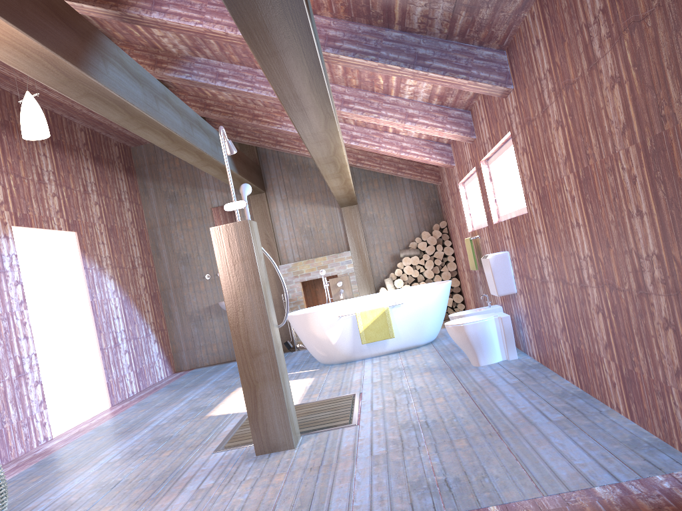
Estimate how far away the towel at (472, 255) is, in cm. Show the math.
Edge pixels: (469, 237), (474, 270)
Physical size ≈ 36.7 cm
Size in pixels = √((474 − 469)² + (270 − 237)²) = 33 px
Focal length ≈ 590 px
Depth = focal length × physical size ÷ size in pixels = 590 × 36.7 ÷ 33 = 656.2 cm
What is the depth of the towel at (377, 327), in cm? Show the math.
Edge pixels: (358, 329), (391, 322)
Physical size ≈ 36.8 cm
Size in pixels = √((391 − 358)² + (329 − 322)²) = 34 px
Depth = focal length × physical size ÷ size in pixels = 590 × 36.8 ÷ 34 = 638.6 cm
